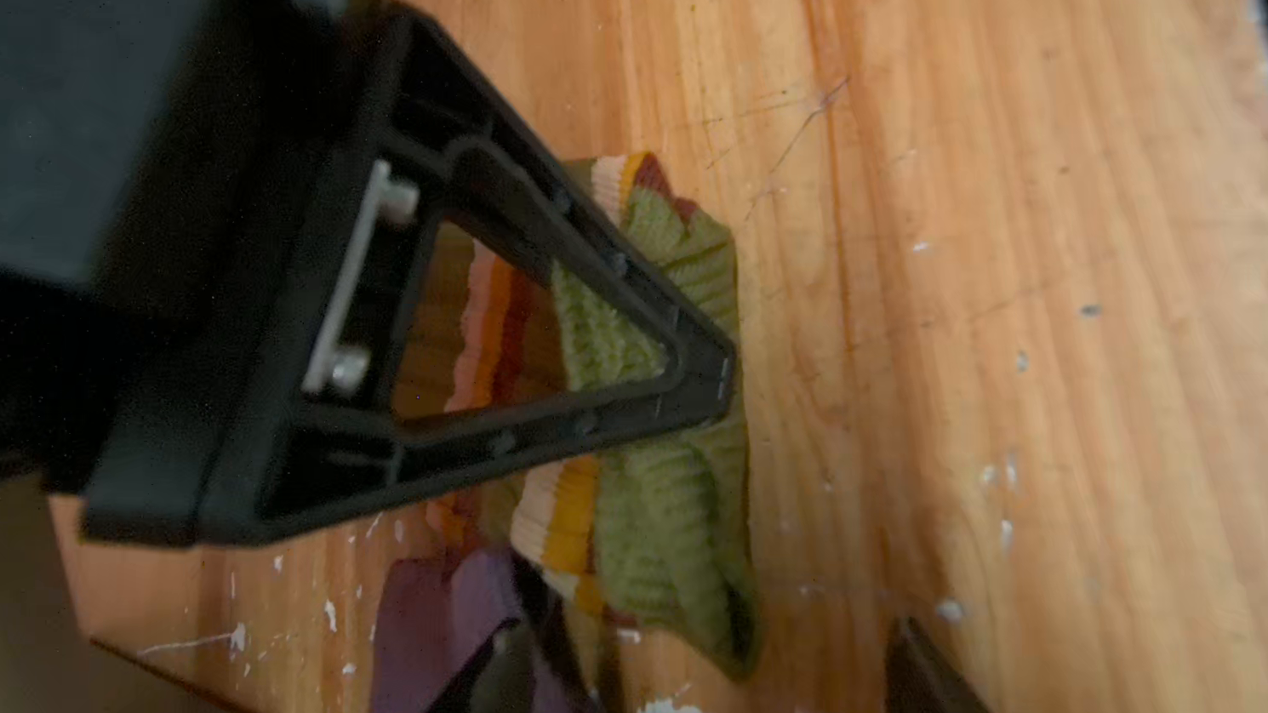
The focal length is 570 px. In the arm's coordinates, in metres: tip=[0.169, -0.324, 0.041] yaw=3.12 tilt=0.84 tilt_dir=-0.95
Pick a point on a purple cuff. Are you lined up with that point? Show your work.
Purple cuff: pixel (447, 624)
Where the gripper would land if it went straight down: (762, 612)
Error right in the image ≈ -0.082 m
Error up in the image ≈ -0.012 m
Image right, in the arm's axes = (cos(yaw), sin(yaw)) = (cos(3.12), sin(3.12)) = (-1.000, 0.022)
Image up, in the arm's axes = (-sin(yaw), cos(yaw)) = (-0.022, -1.000)
Move = error right · image right + error up · image up = -0.082 · (-1.000, 0.022) + (-0.012) · (-0.022, -1.000) = (0.082, 0.010) m
Target = tip + move = (0.169, -0.324) + (0.082, 0.010) = (0.251, -0.314) m
Distance to move = √(0.082² + 0.010²) = 0.083 m
Lined up (within 0.02 m)? 0.083 ≥ 0.02, so no
